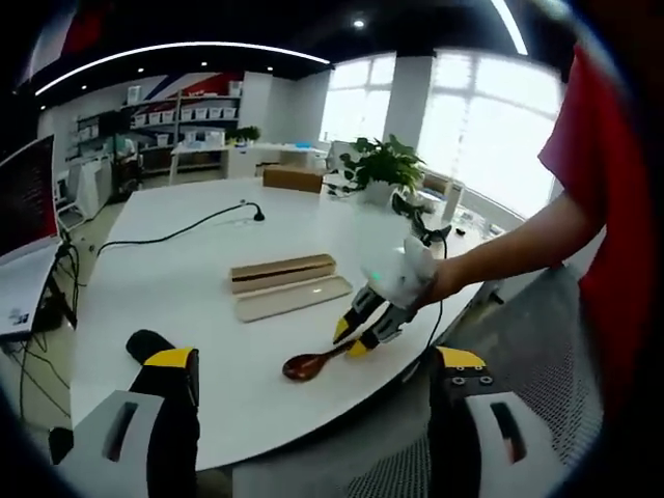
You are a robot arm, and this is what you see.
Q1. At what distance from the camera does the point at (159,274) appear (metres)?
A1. 0.386

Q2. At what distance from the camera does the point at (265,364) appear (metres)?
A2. 0.282

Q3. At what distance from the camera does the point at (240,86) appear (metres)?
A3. 4.484

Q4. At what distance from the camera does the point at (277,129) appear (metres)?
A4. 5.586

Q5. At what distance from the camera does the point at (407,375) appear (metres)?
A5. 0.313

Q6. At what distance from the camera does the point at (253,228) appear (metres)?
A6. 0.639

